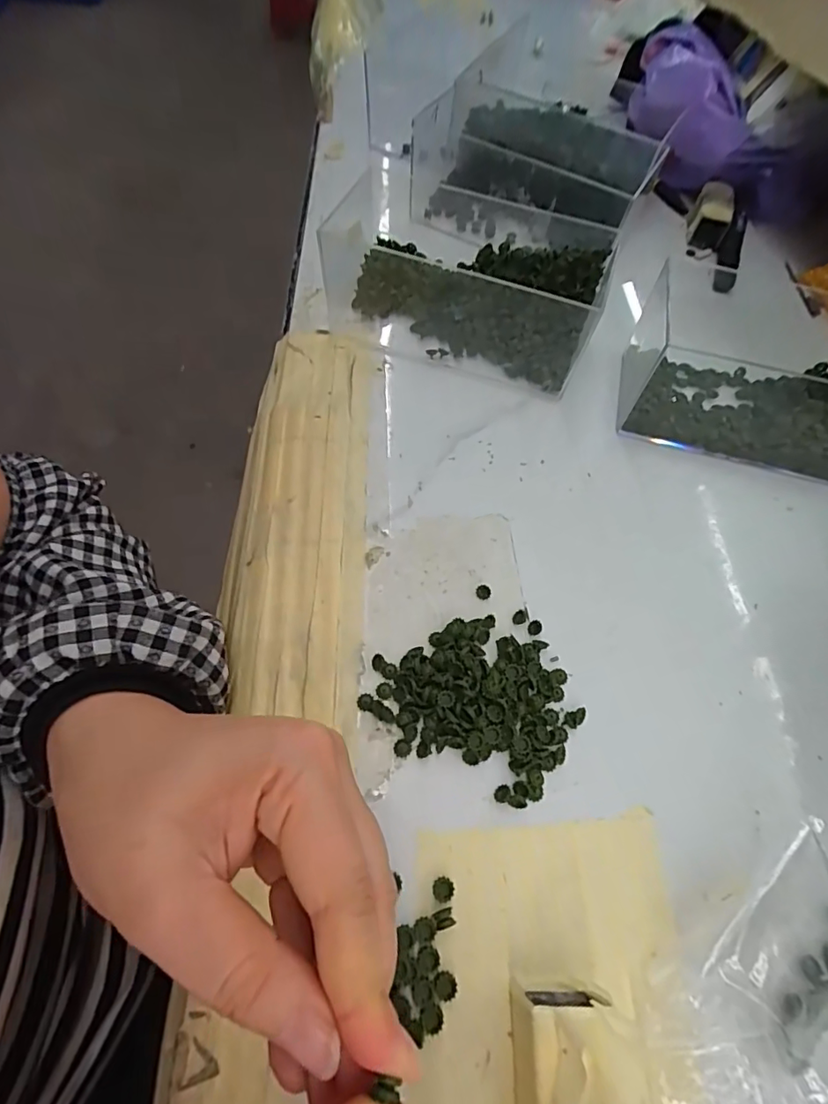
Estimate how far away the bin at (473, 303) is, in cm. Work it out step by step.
Edge pixels: (317, 232), (592, 333)
True size ≈ 20.3 cm
Size in pixels = sqrt((592 - 317)^2 + (333 - 232)^2) = 293 px
Focal length ≈ 520 px
Depth = focal length * true size / size in pixels = 520 * 20.3 / 293 = 36.0 cm
